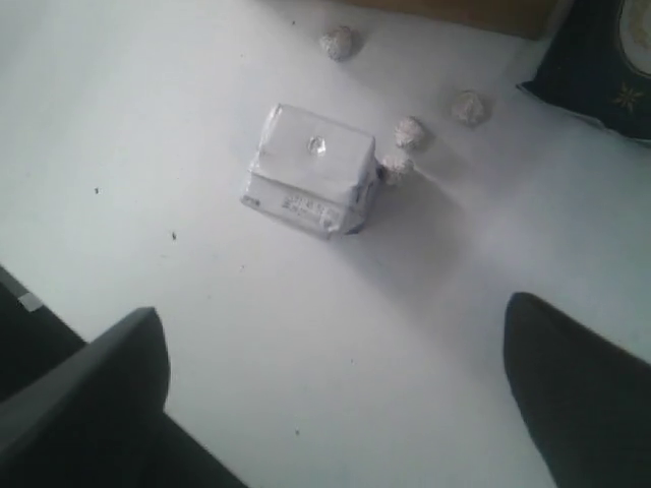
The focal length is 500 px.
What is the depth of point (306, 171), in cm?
20.1
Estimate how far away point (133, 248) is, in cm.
31.8
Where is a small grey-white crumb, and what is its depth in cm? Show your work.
Position in the image: (338, 41)
Endpoints: (320, 43), (353, 43)
Apparent size = 353 - 320 = 33 px
Actual size ~ 2.0 cm
Distance from the camera = focal length * actual size / apparent size = 500 * 2.0 / 33 = 30.3 cm
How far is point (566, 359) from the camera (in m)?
0.09
